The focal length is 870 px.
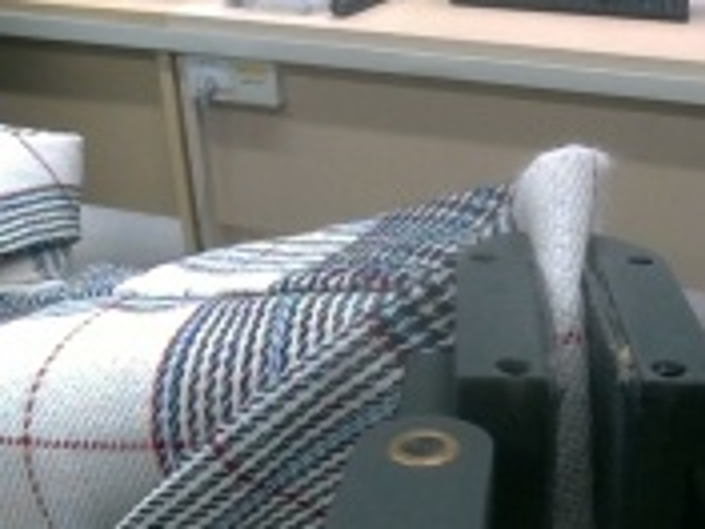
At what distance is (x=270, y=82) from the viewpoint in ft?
5.12

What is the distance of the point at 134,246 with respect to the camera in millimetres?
2425

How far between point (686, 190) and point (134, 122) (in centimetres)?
102.8

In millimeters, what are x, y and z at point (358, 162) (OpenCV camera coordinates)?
(16, -184, 1585)

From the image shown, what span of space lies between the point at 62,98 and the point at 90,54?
0.13m

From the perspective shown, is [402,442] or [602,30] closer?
[402,442]

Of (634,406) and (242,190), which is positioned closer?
(634,406)

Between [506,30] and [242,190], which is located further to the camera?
[242,190]

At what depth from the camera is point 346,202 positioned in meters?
1.64

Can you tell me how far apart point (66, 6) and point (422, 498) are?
1718 millimetres

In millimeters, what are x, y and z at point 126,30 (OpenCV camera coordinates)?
(-394, -417, 1605)

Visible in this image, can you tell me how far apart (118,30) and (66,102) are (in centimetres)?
21.6

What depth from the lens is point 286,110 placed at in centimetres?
158.3

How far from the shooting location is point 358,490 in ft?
0.22

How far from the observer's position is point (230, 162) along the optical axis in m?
1.69

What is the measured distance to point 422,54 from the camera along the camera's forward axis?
4.671ft

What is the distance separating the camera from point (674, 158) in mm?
1369
